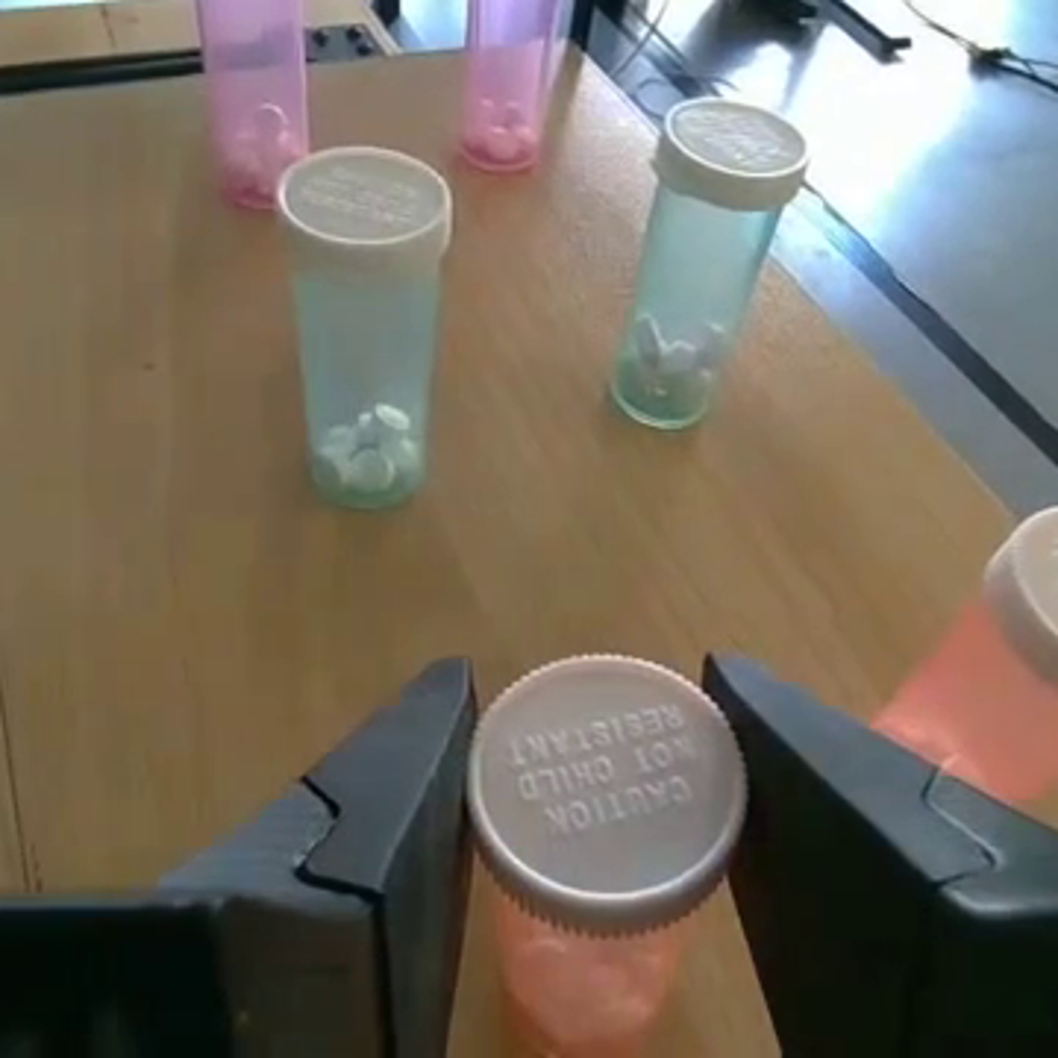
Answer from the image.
**Which side of the pink bottle seen at (268,127) is the midpoint between the pink bottle seen at (268,127) and the cap seen at (606,783), left or right?
a: right
b: left**
a

**Which side of the photo, top or bottom, should a crop start from so that the cap seen at (606,783) disappears before the pink bottle seen at (268,127)?
a: bottom
b: top**
a

**Suppose the pink bottle seen at (268,127) is centered in the frame; which way should the camera turn to center the cap seen at (606,783) instead, left or right?
a: left
b: right**
b

